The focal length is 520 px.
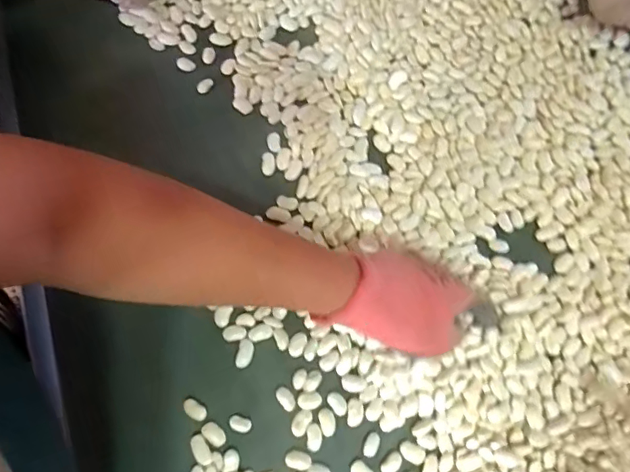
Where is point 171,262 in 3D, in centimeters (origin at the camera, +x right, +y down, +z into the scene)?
(-8.7, 1.6, 31.4)

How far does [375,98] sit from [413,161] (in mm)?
76

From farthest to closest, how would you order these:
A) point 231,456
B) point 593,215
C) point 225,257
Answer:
point 593,215
point 231,456
point 225,257

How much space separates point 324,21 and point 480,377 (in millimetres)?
386

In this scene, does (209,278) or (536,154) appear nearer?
(209,278)

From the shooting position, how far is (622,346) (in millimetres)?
451

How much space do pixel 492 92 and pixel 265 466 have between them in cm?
41.4

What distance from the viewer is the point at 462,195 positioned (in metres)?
0.491

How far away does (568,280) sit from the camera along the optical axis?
1.566 feet

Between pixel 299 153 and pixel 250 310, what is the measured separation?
0.524ft

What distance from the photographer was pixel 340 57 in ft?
1.751

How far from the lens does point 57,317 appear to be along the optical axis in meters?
0.483

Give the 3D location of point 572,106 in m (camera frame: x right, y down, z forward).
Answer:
(0.259, -0.130, 0.523)

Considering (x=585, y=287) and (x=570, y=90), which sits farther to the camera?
(x=570, y=90)

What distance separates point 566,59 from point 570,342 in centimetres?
29.3

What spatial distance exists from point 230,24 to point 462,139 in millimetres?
268

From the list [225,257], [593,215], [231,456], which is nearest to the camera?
[225,257]

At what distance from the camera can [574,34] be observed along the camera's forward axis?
0.556m

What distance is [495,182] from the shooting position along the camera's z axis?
19.64 inches

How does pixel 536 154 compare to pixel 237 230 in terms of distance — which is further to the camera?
pixel 536 154

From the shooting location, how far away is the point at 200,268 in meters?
0.321

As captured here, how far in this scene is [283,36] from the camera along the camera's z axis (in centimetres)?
55.0

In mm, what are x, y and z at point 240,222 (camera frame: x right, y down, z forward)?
(-48, -8, 334)
